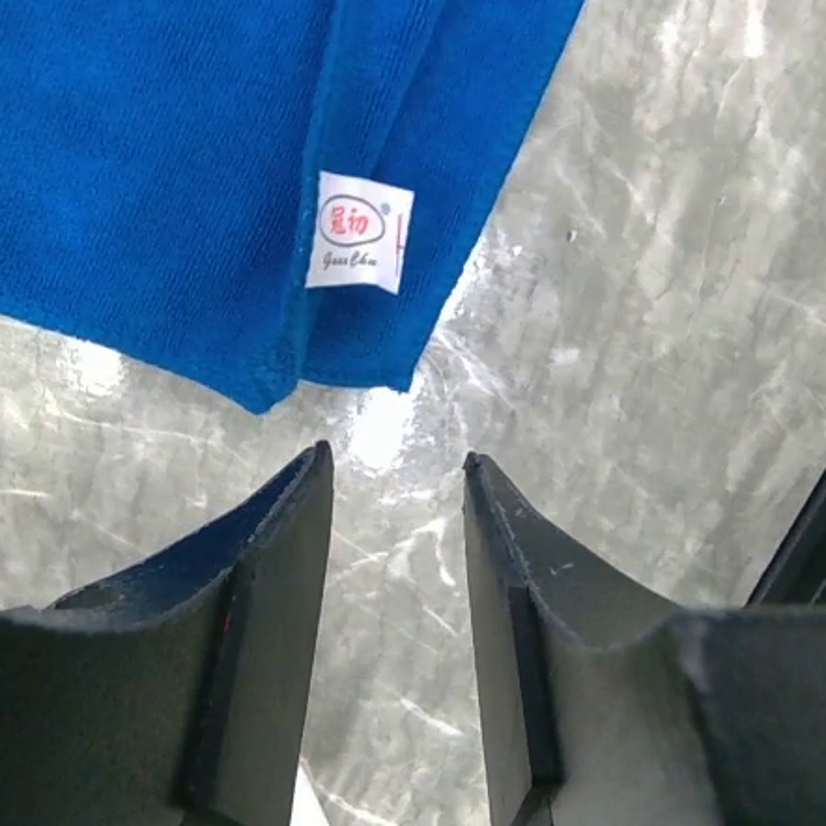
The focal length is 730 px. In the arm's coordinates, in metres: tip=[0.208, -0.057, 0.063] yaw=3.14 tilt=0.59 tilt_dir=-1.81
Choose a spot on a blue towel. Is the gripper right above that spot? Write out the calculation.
Blue towel: at (90, 120)
Spot straight below the gripper: (377, 389)
Offset right in the picture ~ -0.065 m
Offset up in the picture ~ 0.069 m
Picture right, in the arm's axes = (cos(yaw), sin(yaw)) = (cos(3.14), sin(3.14)) = (-1.000, 0.002)
Picture up, in the arm's axes = (-sin(yaw), cos(yaw)) = (-0.002, -1.000)
Move = offset right * picture right + offset up * picture up = -0.065 * (-1.000, 0.002) + 0.069 * (-0.002, -1.000) = (0.065, -0.069) m
Target = tip + move = (0.208, -0.057) + (0.065, -0.069) = (0.273, -0.126) m
Distance to move = sqrt(0.065**2 + (-0.069)**2) = 0.095 m
Lined up (within 0.02 m)? 0.095 >= 0.02, so no
